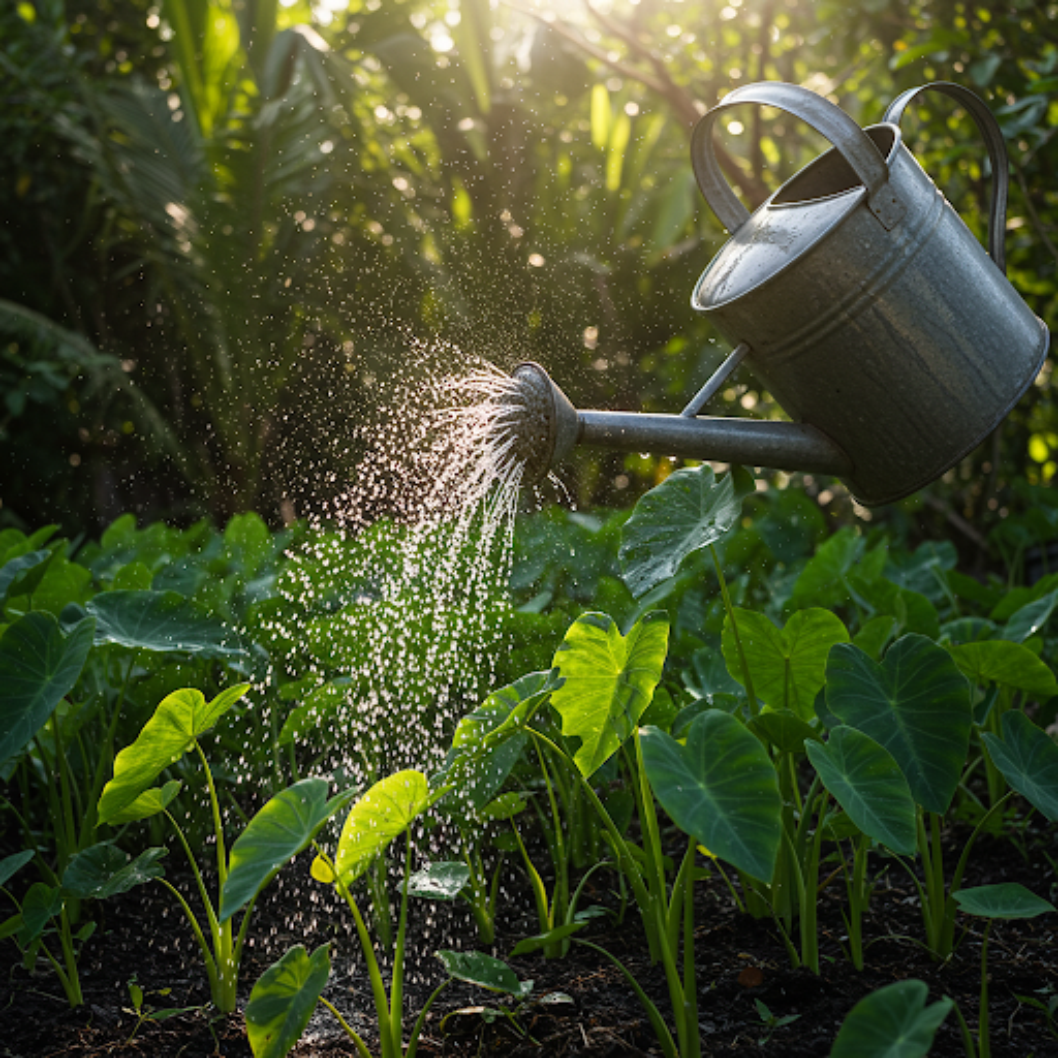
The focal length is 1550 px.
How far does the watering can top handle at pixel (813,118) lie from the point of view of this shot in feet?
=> Roughly 4.5ft.
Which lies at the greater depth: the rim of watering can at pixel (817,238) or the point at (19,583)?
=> The point at (19,583) is deeper.
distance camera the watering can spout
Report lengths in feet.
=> It's roughly 4.6ft from the lens.
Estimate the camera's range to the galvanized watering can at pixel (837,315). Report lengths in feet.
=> Estimated at 4.7ft.
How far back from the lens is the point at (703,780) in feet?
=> Roughly 3.9ft from the viewpoint.
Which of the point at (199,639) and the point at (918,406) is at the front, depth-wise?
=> That's the point at (918,406).
